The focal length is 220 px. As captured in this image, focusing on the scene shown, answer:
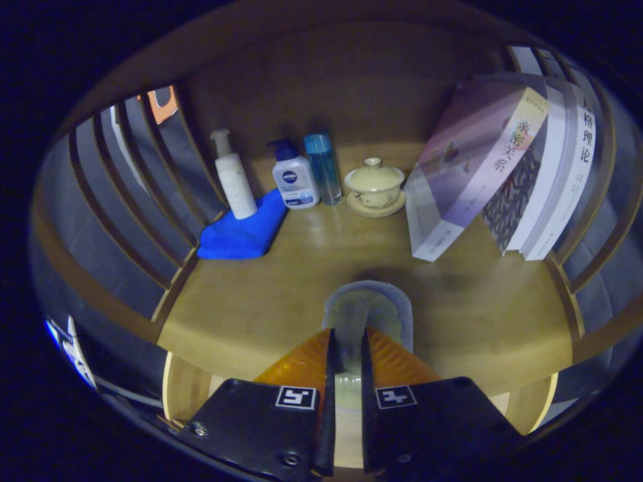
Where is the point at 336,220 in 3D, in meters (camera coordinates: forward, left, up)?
(0.317, -0.022, 0.035)

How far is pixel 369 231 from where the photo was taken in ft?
0.93

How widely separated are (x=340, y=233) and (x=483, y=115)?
24.3 centimetres

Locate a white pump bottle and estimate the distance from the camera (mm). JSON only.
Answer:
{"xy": [233, 177], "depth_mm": 323}

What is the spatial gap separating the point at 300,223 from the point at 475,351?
30.0cm

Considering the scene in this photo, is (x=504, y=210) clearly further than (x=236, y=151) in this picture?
No

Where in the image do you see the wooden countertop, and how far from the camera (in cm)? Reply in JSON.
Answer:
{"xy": [251, 308], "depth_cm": 23.3}

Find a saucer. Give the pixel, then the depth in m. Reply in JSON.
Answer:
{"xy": [376, 213], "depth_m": 0.290}

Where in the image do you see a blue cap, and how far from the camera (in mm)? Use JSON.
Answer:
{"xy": [284, 151], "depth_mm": 284}

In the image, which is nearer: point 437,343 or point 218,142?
point 437,343

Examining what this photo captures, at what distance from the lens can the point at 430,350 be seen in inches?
5.86

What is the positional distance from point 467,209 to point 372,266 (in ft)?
0.41

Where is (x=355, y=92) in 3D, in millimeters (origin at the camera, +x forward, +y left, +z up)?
(223, -36, 233)

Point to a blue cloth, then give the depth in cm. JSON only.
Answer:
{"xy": [242, 231], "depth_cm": 31.5}

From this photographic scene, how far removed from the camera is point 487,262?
7.74 inches

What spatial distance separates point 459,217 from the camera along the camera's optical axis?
170 millimetres

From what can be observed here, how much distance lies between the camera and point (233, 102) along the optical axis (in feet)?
0.82

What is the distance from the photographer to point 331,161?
0.29 m

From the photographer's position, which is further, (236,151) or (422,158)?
(236,151)

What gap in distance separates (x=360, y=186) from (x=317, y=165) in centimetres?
7.9

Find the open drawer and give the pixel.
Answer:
(183, 393)

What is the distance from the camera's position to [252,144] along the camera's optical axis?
31.5 centimetres

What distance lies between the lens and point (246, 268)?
0.28m
